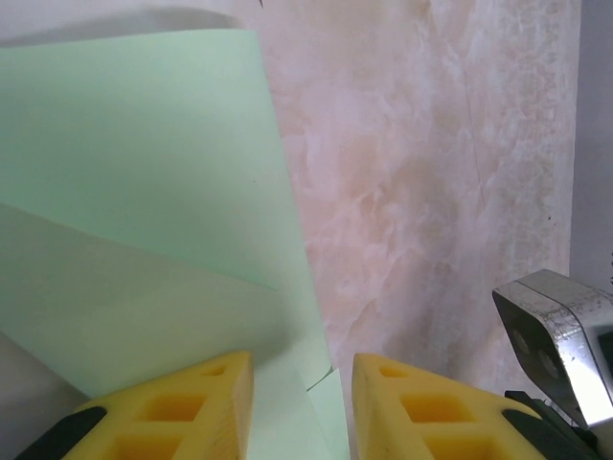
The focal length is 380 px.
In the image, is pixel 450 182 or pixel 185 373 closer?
pixel 185 373

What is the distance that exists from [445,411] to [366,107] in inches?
3.90

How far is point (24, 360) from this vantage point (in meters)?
0.07

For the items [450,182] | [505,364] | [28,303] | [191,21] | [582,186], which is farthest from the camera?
[582,186]

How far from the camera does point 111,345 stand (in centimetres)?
7.2

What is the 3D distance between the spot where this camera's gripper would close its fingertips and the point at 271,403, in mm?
21

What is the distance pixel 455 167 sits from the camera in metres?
0.19

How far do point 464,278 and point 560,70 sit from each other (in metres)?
0.28

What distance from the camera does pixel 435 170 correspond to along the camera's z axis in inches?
6.86

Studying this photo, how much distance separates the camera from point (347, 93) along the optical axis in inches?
4.88

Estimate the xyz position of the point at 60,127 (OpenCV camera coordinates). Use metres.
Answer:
(-0.041, -0.018, 0.063)

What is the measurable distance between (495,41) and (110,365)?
25.6cm

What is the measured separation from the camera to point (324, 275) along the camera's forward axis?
0.12 m

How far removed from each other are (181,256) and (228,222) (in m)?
0.01

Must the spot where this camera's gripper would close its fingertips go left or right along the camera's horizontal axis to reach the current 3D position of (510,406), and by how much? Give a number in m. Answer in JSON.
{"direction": "right", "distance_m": 0.036}

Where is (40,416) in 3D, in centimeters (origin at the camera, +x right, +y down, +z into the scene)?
(-4.7, 3.3, 6.7)

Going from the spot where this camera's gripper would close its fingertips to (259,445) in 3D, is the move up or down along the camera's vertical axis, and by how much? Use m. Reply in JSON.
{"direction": "down", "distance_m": 0.025}

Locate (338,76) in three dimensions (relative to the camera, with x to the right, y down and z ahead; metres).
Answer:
(0.012, -0.050, 0.120)

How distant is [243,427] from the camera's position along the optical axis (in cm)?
8.5

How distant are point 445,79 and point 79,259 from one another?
0.17 meters

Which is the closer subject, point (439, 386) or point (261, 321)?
point (439, 386)

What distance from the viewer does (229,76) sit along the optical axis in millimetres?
86

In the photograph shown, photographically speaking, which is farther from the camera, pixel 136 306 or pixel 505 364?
pixel 505 364

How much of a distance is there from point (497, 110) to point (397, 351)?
0.545ft

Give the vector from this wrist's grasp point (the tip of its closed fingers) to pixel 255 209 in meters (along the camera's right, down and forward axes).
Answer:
(-0.012, -0.040, 0.002)

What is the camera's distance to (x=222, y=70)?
0.276ft

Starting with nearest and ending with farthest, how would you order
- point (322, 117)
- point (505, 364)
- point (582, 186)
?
point (322, 117), point (505, 364), point (582, 186)
